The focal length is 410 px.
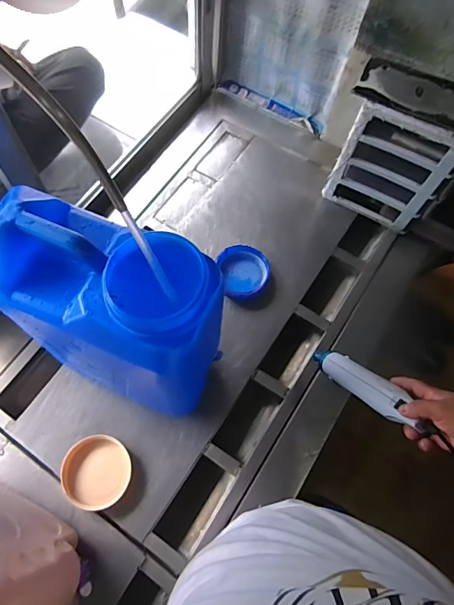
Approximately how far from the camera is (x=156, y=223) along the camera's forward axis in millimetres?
988

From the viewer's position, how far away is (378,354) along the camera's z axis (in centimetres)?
162.1

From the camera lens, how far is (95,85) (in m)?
1.016

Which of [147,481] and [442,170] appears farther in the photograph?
[442,170]

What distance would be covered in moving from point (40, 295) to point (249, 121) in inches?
34.71

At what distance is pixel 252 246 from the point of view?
3.212 feet

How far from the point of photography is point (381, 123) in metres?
0.839

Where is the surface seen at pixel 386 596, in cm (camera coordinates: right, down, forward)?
(10.3, 19.5, 27.5)

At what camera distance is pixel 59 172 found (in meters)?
0.986

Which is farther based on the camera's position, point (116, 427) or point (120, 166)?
point (120, 166)

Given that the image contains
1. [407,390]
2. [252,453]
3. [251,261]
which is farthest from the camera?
[251,261]

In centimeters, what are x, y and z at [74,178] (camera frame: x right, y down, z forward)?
(-39.6, -31.4, 101.7)

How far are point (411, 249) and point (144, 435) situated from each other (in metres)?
0.737

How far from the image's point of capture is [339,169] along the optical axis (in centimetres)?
96.8

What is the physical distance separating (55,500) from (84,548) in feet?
0.324

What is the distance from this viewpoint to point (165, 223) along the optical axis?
99.0 centimetres

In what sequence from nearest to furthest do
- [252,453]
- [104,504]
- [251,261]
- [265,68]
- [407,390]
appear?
[407,390] → [104,504] → [252,453] → [251,261] → [265,68]

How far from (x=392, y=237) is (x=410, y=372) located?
750 mm

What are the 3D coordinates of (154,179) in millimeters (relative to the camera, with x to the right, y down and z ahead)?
(-200, -321, 1068)

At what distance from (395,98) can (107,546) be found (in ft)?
3.277

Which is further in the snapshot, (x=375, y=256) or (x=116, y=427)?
(x=375, y=256)

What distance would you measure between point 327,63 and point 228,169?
33.0 cm

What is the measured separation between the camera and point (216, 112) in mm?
1195
